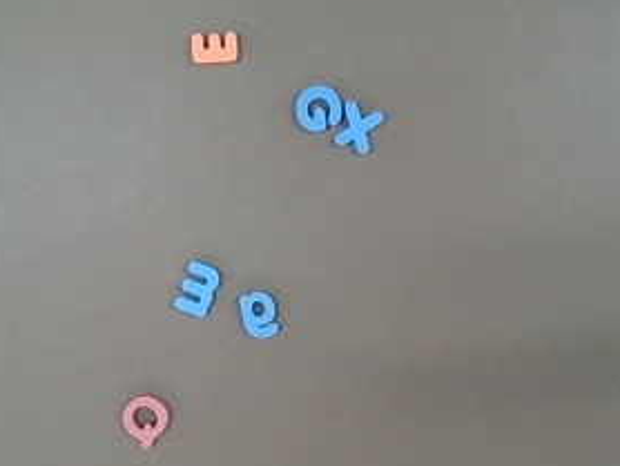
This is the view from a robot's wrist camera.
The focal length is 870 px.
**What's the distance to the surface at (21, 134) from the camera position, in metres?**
0.616 metres

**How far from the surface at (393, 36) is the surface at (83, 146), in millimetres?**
233 millimetres

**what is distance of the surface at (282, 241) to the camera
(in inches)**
24.6 inches

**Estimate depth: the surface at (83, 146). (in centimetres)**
61.8 centimetres

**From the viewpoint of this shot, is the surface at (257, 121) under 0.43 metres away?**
no

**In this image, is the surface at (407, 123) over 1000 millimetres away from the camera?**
no

